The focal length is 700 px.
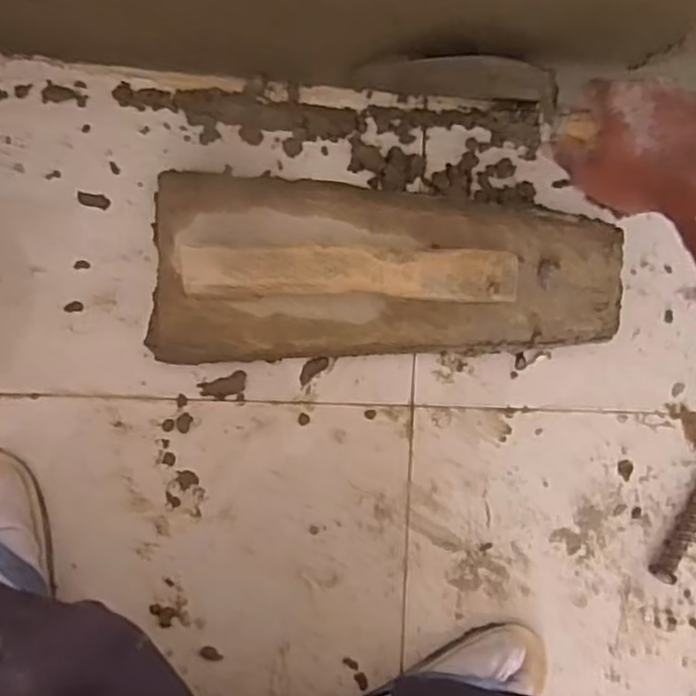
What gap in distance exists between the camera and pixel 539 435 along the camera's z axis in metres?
0.654

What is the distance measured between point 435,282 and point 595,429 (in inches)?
9.10

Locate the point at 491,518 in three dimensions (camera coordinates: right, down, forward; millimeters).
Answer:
(133, 159, 649)

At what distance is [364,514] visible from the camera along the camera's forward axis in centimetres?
63.0

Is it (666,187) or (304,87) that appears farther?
(304,87)

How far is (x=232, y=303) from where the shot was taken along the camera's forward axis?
0.584 metres

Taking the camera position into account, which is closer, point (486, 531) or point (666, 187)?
point (666, 187)

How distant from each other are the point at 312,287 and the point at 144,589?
0.979 feet

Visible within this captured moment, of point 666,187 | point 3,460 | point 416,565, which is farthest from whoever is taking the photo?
point 416,565

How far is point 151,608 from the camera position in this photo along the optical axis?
0.598 m

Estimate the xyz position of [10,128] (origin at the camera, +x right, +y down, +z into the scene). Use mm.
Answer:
(-282, -183, 583)

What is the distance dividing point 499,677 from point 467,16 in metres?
0.537

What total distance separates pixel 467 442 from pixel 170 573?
287 millimetres

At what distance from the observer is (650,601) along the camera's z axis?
0.674 m

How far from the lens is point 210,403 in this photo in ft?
1.996

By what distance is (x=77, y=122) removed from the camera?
588 mm

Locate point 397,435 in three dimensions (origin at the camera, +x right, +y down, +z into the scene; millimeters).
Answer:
(45, 80, 634)

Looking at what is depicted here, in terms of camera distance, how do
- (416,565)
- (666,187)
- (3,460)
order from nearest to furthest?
1. (666,187)
2. (3,460)
3. (416,565)

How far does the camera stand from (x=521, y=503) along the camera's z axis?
65.2 centimetres

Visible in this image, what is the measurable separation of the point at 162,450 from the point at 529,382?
1.106 ft

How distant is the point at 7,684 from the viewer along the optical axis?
0.295 metres

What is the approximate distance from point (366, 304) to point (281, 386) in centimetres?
10.4
